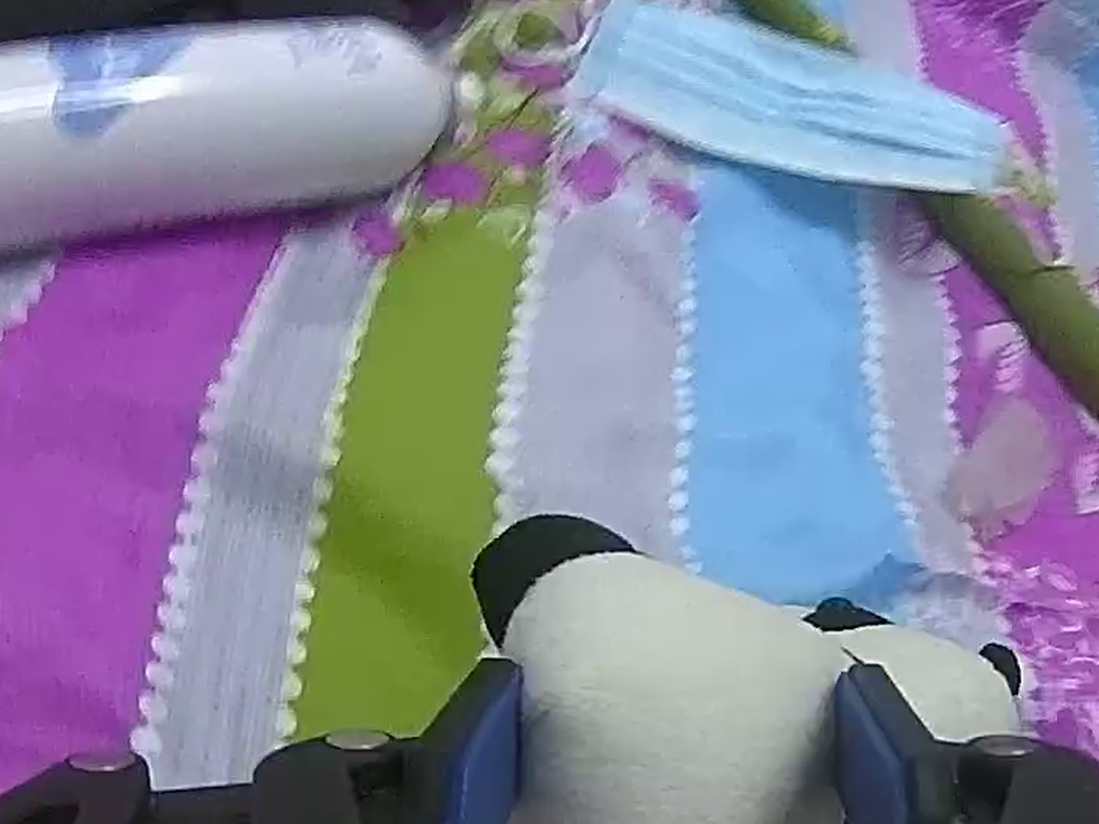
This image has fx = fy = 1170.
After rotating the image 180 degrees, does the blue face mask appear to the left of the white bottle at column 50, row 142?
yes
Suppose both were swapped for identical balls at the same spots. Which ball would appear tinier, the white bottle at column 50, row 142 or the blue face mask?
the blue face mask
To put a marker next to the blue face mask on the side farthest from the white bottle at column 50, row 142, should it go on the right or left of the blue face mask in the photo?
right
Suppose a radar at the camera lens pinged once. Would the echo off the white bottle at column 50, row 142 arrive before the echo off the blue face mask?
yes
